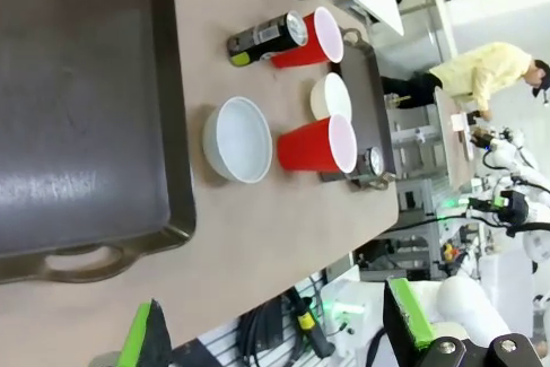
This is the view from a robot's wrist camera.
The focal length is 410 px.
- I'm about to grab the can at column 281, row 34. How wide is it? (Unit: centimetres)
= 5.0
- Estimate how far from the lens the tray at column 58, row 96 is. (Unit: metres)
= 0.386
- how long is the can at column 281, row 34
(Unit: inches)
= 5.0
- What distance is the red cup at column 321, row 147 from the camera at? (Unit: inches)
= 25.2
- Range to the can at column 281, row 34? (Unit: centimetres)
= 57.9
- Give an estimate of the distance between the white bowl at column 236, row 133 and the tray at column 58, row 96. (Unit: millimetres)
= 275
